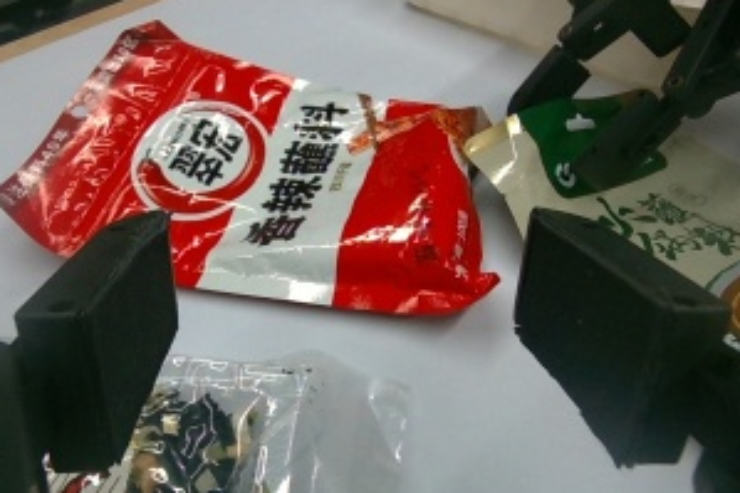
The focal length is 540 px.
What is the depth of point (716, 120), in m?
0.300
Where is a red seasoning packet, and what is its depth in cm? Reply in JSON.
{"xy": [305, 177], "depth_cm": 26.7}
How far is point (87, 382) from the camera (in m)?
0.075
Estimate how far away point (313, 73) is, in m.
0.351
